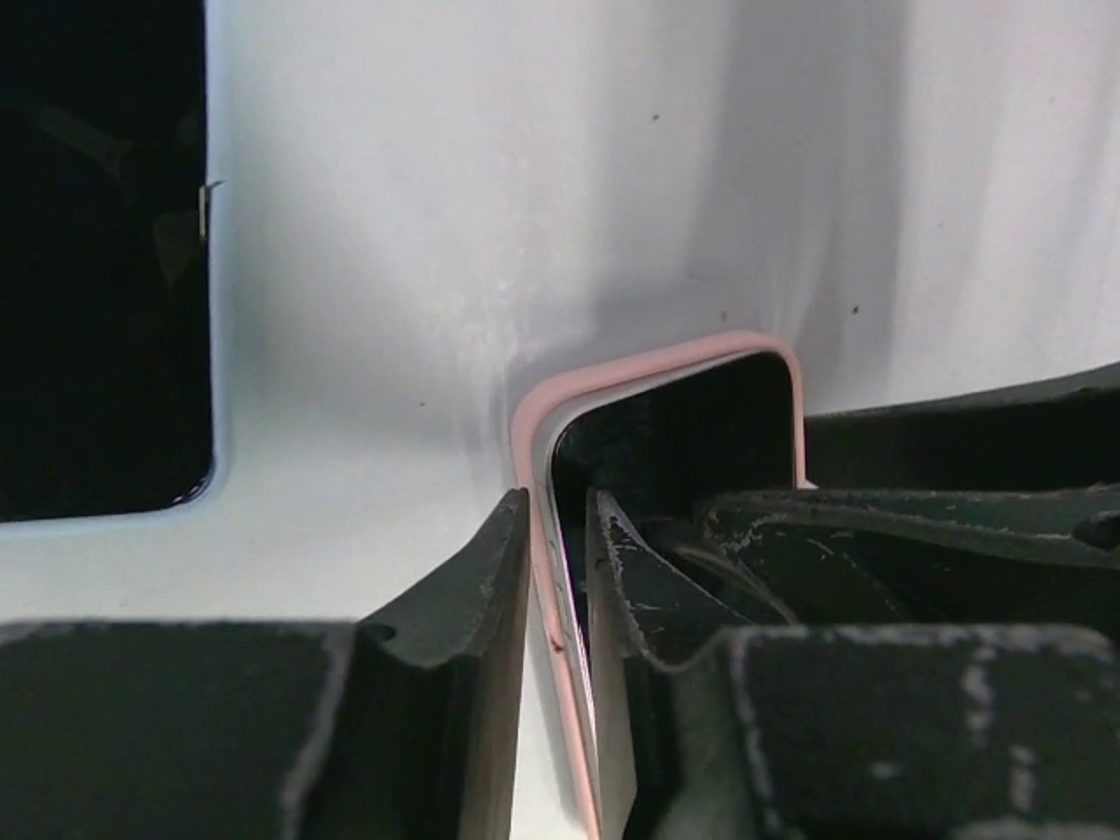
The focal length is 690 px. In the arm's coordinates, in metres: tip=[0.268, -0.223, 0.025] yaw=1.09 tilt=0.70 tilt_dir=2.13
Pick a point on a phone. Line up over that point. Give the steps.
Phone: pixel (566, 398)
Where the gripper would land: (545, 495)
Offset right in the image ≈ 0.009 m
Offset up in the image ≈ 0.019 m
Image right, in the arm's axes = (cos(yaw), sin(yaw)) = (cos(1.09), sin(1.09)) = (0.462, 0.887)
Image up, in the arm's axes = (-sin(yaw), cos(yaw)) = (-0.887, 0.462)
Move = offset right * image right + offset up * image up = 0.009 * (0.462, 0.887) + 0.019 * (-0.887, 0.462) = (-0.013, 0.017) m
New position = tip + move = (0.268, -0.223) + (-0.013, 0.017) = (0.255, -0.206) m
Distance to move = sqrt((-0.013)^2 + 0.017^2) = 0.021 m
Lined up already (within 0.02 m)? 0.021 >= 0.02, so no
